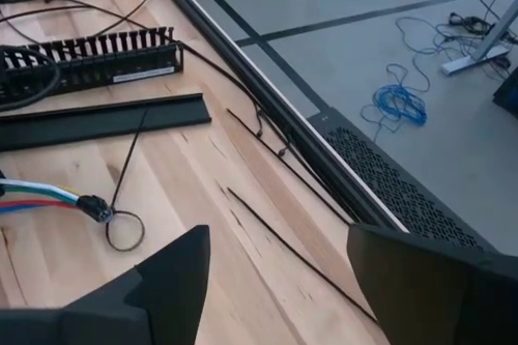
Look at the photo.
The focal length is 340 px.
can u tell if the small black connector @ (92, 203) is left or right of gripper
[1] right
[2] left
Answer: [2]
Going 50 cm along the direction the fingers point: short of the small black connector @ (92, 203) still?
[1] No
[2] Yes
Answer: [1]
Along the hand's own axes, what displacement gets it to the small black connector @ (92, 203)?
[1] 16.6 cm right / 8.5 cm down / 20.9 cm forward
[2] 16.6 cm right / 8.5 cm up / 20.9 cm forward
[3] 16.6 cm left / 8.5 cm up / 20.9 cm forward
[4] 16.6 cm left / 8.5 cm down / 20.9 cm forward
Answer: [4]
